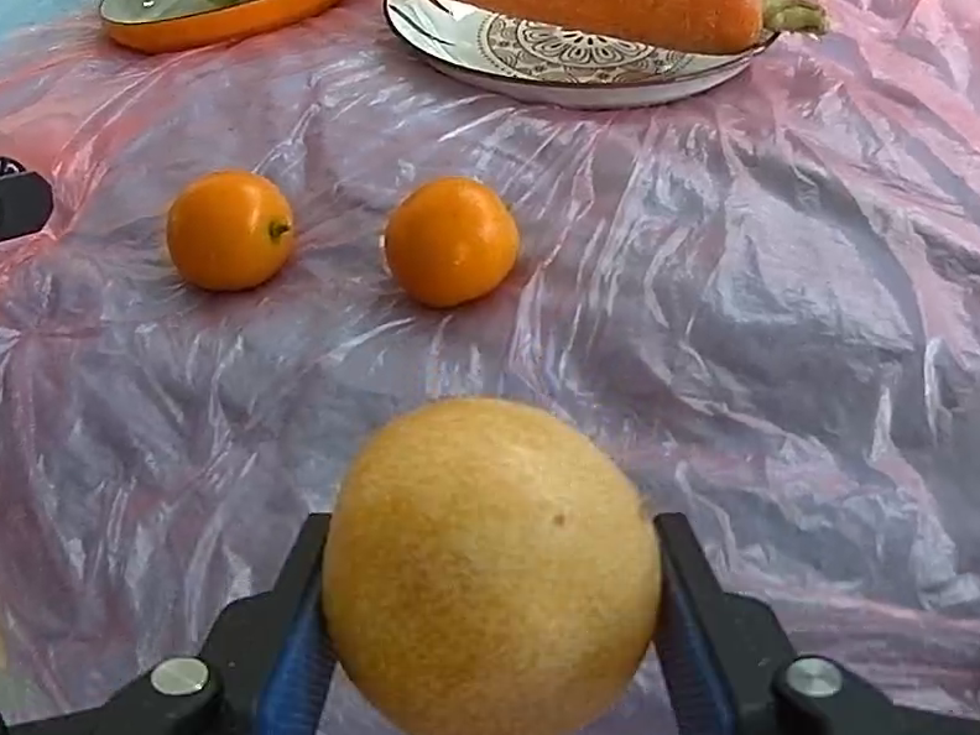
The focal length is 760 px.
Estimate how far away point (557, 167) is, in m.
0.259
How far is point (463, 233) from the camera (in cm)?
21.1
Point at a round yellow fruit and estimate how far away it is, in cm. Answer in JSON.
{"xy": [490, 577], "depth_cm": 8.8}
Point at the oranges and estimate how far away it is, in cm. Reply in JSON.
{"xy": [228, 230], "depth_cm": 22.5}
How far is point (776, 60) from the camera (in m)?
0.312
